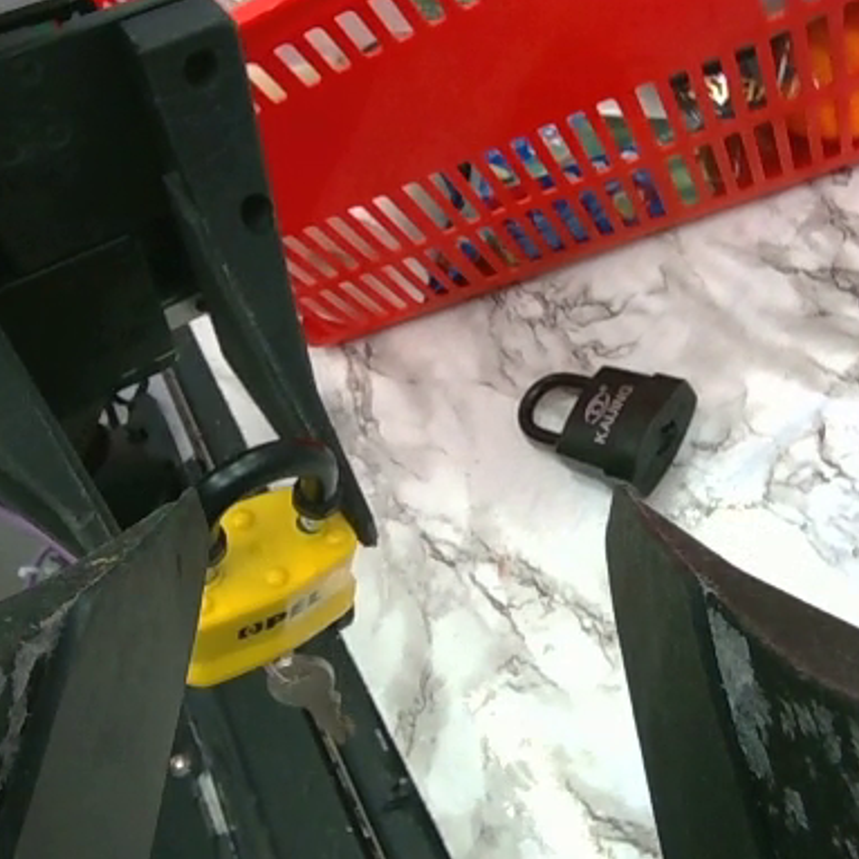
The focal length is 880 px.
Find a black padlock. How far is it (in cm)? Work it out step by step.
Position in the image: (626, 425)
Edge pixels: (580, 465), (626, 370)
Span in the image = sqrt((626 - 580)**2 + (465 - 370)**2) = 106 px
Physical span ~ 5.2 cm
Distance = focal length * physical span / span in the image = 880 * 5.2 / 106 = 43.2 cm
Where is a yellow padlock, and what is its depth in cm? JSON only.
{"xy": [283, 582], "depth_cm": 19.4}
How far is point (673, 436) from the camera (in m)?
0.413
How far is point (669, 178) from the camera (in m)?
0.444
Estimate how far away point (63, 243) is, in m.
0.201
